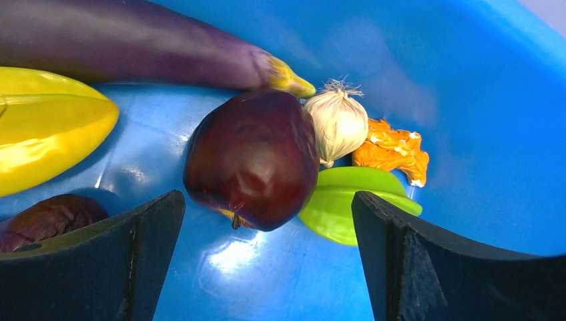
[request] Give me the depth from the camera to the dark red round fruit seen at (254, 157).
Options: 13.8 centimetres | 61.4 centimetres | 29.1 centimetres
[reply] 13.8 centimetres
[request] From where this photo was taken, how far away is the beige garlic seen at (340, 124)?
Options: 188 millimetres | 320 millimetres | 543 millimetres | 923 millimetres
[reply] 188 millimetres
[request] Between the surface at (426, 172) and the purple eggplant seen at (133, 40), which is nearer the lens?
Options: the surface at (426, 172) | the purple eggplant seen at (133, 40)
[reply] the purple eggplant seen at (133, 40)
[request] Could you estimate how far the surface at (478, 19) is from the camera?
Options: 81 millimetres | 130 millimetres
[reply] 130 millimetres
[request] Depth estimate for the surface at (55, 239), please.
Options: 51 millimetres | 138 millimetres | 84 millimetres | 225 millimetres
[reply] 84 millimetres
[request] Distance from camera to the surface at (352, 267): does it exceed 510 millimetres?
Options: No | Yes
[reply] No
